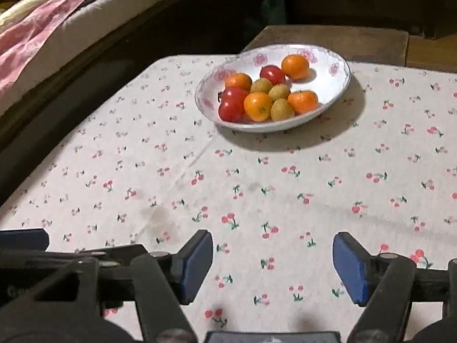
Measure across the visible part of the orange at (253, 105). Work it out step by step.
Actual span ≈ 3.0 cm
Edges: (243, 103), (270, 109)
Span in pixels = √((270 − 243)² + (109 − 103)²) = 28 px
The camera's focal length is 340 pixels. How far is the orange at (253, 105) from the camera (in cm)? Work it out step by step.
Depth = focal length × actual span / span in pixels = 340 × 3.0 / 28 = 36.4 cm
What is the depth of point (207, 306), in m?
0.23
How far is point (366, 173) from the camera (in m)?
0.30
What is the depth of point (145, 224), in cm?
30.2
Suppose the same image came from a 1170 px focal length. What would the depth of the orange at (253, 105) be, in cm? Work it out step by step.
Depth = focal length × actual span / span in pixels = 1170 × 3.0 / 28 = 125.4 cm
